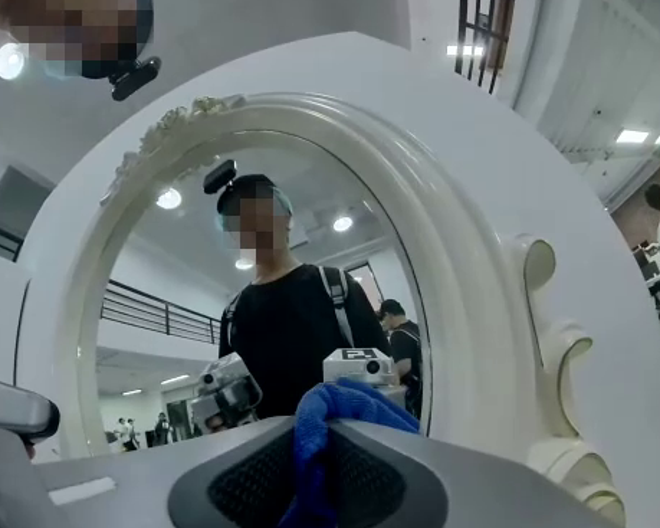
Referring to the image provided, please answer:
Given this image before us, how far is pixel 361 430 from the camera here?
2.84 inches

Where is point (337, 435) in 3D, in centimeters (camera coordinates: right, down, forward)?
(0.4, 7.1, 7.3)

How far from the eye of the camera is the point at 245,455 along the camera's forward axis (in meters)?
0.050

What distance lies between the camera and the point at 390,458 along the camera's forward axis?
0.052 metres

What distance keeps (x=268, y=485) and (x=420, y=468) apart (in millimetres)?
57

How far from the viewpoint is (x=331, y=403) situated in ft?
0.292

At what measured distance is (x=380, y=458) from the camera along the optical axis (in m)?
0.053

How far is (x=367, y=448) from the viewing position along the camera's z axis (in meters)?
0.060

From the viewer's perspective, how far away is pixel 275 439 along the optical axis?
0.065 metres

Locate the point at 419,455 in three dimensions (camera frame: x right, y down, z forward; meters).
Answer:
(0.031, 0.060, 0.051)

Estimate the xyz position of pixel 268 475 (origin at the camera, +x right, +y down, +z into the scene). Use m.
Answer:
(-0.022, 0.078, 0.056)

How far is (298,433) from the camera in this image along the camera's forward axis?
75 millimetres

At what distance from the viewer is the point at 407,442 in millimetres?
62
